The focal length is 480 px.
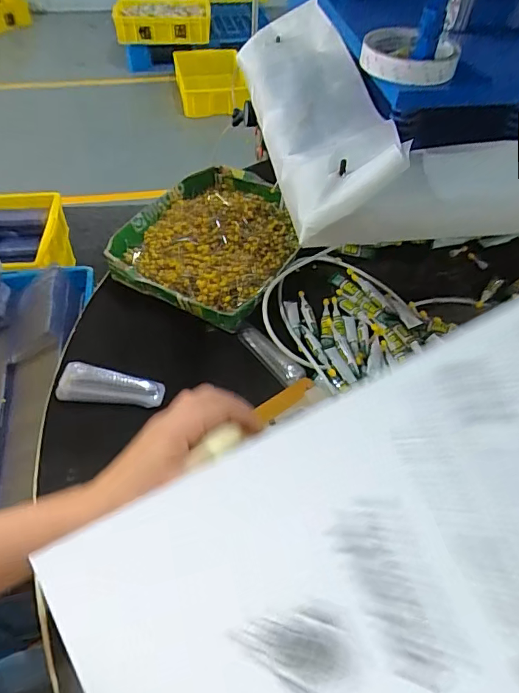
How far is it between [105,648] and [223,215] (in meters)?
0.607

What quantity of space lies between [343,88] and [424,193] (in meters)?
0.211

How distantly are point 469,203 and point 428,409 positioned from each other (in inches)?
15.48

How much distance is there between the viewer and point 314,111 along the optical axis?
560 millimetres

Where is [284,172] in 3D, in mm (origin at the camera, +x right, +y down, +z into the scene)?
(26, -182, 504)

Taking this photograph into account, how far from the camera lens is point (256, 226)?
2.257 ft

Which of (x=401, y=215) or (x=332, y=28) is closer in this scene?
(x=401, y=215)

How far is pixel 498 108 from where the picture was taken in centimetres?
48.8

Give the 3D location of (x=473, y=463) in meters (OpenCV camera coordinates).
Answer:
(0.071, 0.039, 0.161)

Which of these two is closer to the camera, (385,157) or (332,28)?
(385,157)

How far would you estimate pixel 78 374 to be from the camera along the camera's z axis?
502 mm

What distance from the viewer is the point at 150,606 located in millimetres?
138

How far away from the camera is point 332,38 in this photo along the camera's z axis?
637 millimetres

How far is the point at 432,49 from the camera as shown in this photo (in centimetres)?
44.1

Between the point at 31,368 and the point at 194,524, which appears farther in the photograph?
the point at 31,368

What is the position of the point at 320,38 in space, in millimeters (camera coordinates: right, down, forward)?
(83, -417, 653)

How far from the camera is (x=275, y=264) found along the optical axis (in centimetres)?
64.3

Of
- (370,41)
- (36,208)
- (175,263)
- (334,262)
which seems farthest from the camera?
(36,208)

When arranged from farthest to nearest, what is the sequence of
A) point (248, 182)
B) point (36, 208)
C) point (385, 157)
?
1. point (36, 208)
2. point (248, 182)
3. point (385, 157)

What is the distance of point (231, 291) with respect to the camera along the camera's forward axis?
581mm

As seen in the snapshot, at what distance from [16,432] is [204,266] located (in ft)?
1.306

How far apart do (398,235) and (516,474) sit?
14.05 inches
